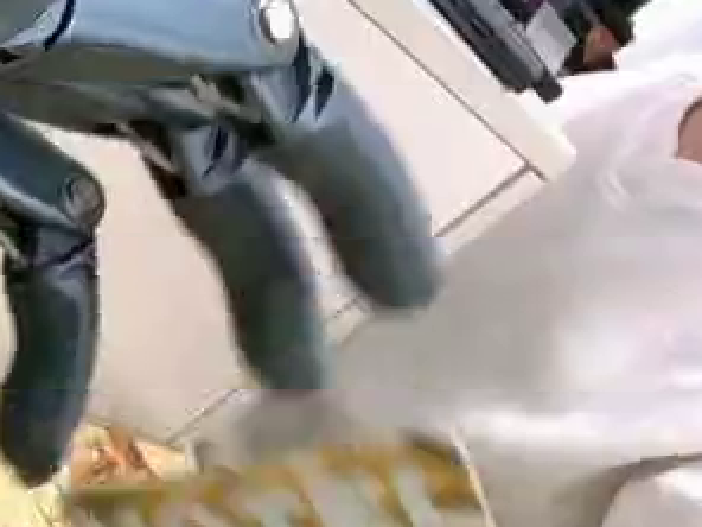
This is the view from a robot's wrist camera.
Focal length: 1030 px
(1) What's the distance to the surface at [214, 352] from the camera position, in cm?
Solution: 46 cm.
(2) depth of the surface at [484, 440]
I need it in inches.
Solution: 24 in.
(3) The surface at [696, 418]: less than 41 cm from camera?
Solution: No.
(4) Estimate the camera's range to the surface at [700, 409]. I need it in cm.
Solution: 56 cm.
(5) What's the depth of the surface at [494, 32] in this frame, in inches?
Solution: 16 in.
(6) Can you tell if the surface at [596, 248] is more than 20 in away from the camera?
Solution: Yes.
